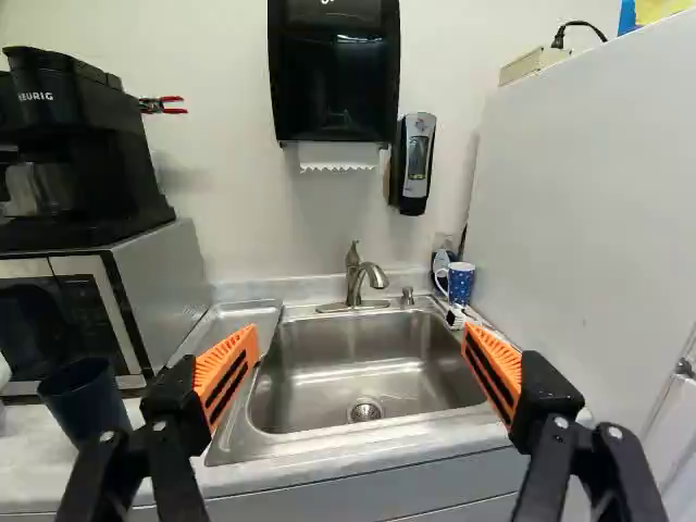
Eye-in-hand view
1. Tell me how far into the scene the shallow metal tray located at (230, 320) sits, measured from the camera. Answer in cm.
84.9 centimeters
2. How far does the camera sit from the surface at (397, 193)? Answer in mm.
836 millimeters
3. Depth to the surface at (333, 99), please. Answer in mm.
585 millimeters
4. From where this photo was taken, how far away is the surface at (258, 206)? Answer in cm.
84.8 centimeters
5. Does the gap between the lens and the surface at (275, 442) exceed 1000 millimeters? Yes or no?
no
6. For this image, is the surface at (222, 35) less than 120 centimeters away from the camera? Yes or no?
yes
